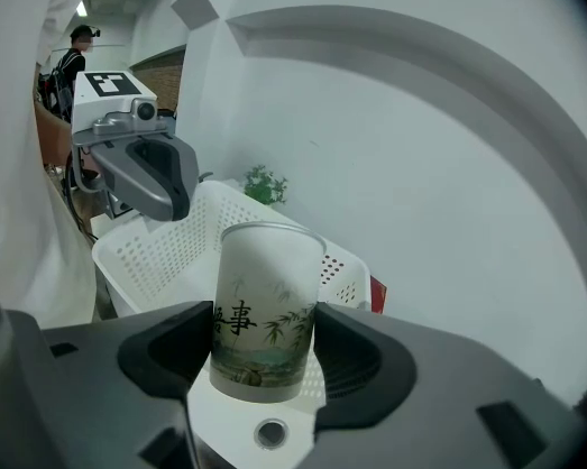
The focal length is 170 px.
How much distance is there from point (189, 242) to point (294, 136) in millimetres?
574

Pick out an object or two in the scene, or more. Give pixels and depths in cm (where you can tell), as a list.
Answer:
- basket (172, 251)
- cup (262, 306): 7.4 cm

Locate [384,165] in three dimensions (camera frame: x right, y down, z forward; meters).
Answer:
(0.298, -0.214, 0.495)

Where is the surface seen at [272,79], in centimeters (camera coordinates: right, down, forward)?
(-6.9, -68.4, 56.5)

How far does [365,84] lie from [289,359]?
2.205 ft

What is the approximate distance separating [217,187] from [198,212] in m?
0.069

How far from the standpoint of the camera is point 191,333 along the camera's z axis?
0.061 m

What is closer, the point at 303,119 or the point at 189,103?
the point at 303,119

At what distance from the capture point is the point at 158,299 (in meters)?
0.288

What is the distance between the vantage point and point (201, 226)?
346 millimetres

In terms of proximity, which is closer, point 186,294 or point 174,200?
point 174,200

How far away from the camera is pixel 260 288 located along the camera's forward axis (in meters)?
0.076

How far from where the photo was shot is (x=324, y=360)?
7.9 centimetres

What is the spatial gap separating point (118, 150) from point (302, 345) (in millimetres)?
182

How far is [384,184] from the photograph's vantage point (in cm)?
52.0

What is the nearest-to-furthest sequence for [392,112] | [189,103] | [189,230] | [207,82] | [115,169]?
1. [115,169]
2. [189,230]
3. [392,112]
4. [207,82]
5. [189,103]

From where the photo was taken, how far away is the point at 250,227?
0.271ft

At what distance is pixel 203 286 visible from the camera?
0.353 meters
